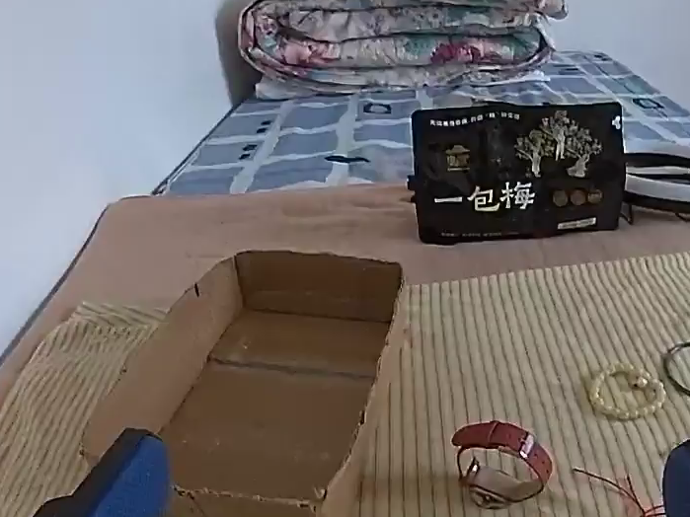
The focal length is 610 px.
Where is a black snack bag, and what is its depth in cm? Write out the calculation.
Pixel: (492, 168)
Endpoints: (511, 104), (521, 237)
Size in pixels = √((521 − 511)² + (237 − 104)²) = 133 px
Actual size ≈ 14.7 cm
Distance from the camera = focal length × actual size / size in pixels = 610 × 14.7 / 133 = 67.4 cm
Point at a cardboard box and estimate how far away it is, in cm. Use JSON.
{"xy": [261, 377], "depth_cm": 46.0}
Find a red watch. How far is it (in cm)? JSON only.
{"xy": [492, 488], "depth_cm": 36.7}
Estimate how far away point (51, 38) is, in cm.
61.3
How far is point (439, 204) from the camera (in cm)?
65.6
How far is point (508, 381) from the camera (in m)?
0.459
